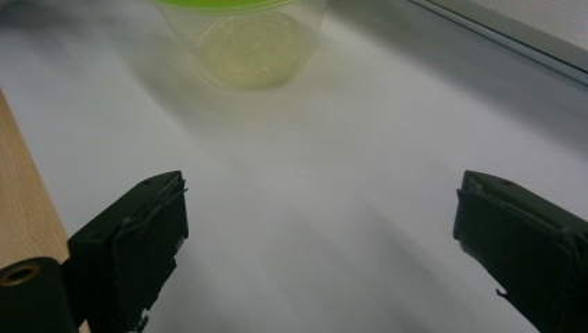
> Would you say the container at <246, 40> or the spot at pixel <401, 307> is farther from the camera?
the container at <246, 40>
> closest to cam between the spot at pixel <185, 57> and the spot at pixel <297, 217>?
The spot at pixel <297, 217> is closest.
> the depth at the spot at pixel <85, 267>, in inches? Roughly is fine.
Around 2 inches.
